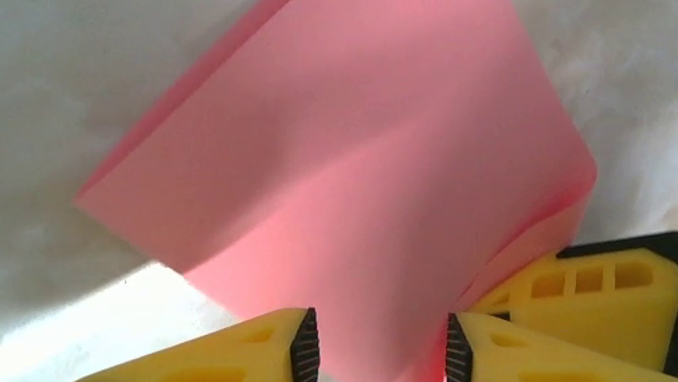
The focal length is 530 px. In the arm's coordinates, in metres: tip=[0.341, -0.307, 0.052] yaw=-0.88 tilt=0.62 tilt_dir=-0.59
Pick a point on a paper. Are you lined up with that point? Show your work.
Paper: at (360, 152)
Where the gripper would land if it went straight down: (295, 255)
Gap right in the picture ≈ 0.017 m
Gap up in the picture ≈ 0.022 m
Picture right, in the arm's axes = (cos(yaw), sin(yaw)) = (cos(-0.88), sin(-0.88)) = (0.637, -0.771)
Picture up, in the arm's axes = (-sin(yaw), cos(yaw)) = (0.771, 0.637)
Move = gap right * picture right + gap up * picture up = 0.017 * (0.637, -0.771) + 0.022 * (0.771, 0.637) = (0.028, 0.001) m
Goal = tip + move = (0.341, -0.307) + (0.028, 0.001) = (0.369, -0.306) m
Distance to move = sqrt(0.028^2 + 0.001^2) = 0.028 m
Lined up (within 0.02 m)? 0.028 >= 0.02, so no
